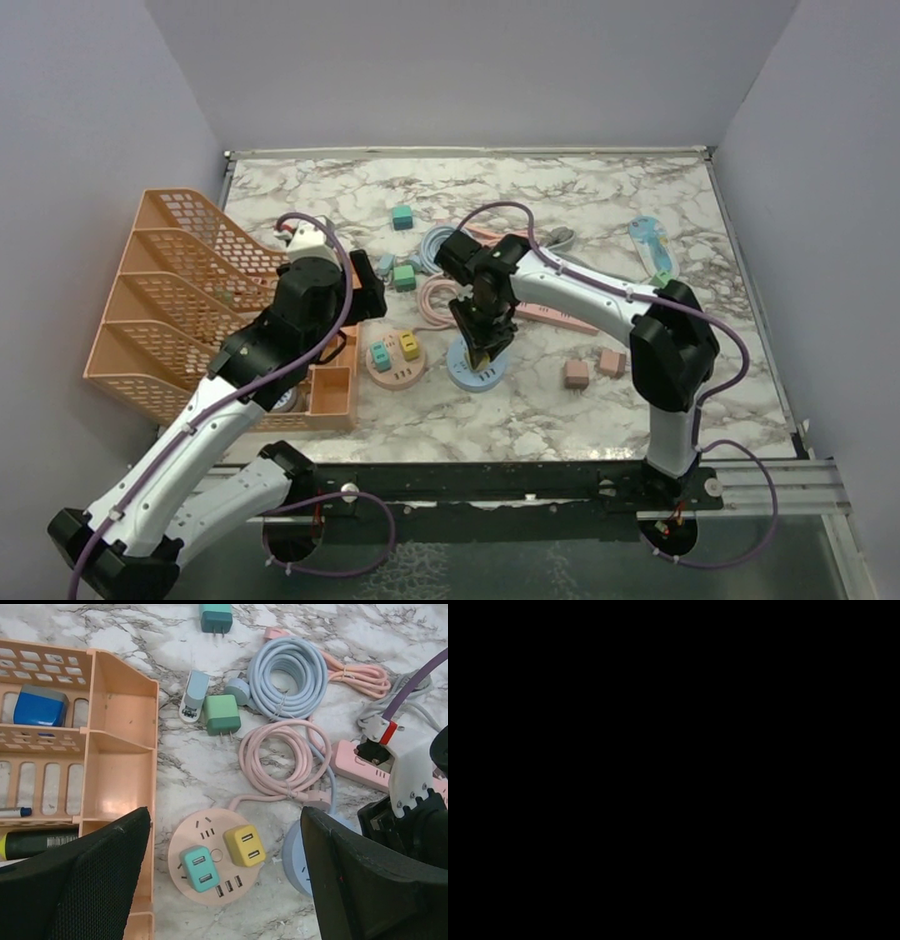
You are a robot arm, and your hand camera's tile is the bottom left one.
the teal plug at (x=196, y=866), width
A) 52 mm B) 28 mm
B

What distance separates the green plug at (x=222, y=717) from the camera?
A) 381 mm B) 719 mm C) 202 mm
A

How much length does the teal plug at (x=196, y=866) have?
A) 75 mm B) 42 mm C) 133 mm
B

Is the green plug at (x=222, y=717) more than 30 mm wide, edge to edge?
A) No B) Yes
B

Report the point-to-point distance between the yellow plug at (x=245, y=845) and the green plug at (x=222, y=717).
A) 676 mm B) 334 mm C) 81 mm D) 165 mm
D

